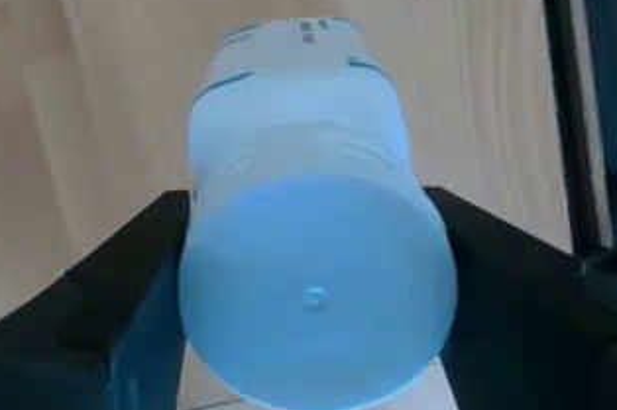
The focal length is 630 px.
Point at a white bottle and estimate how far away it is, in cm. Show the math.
Pixel: (315, 269)
Edges: (191, 219), (439, 219)
Size in pixels = 439 - 191 = 248 px
Physical size ≈ 3.2 cm
Distance = focal length × physical size / size in pixels = 630 × 3.2 / 248 = 8.1 cm
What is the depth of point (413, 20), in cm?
26.2
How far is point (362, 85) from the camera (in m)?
0.102
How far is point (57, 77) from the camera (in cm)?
28.9
